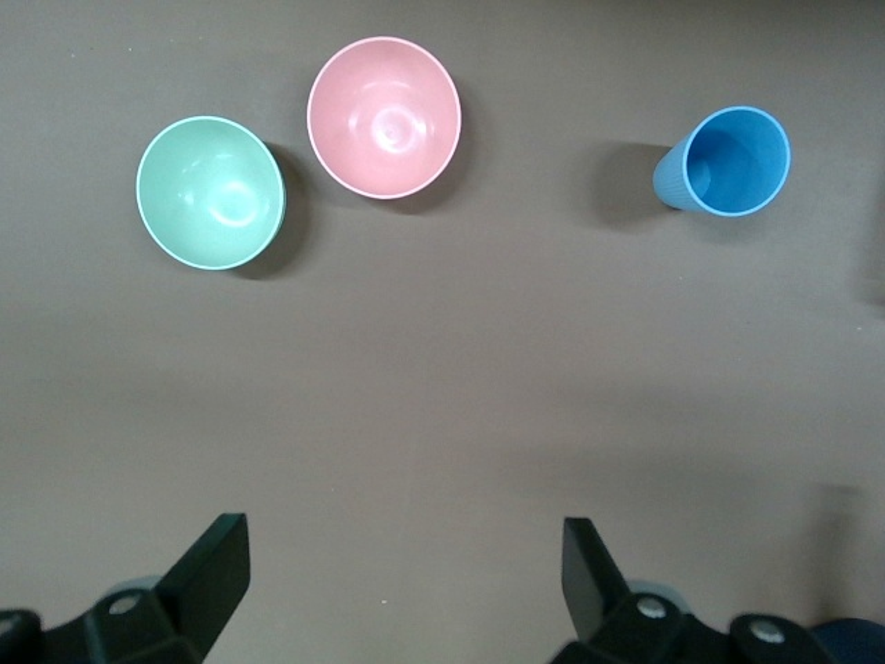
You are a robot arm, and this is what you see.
**Question:** tcp to the pink bowl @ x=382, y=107 along the approach axis, how far
[A] 14.6 inches
[B] 8.3 inches
[C] 2.7 inches
[D] 4.7 inches
**Answer:** [A] 14.6 inches

**Question:** Is the target, the pink bowl, left or right of where the fingers are?
[A] left
[B] right
**Answer:** [A] left

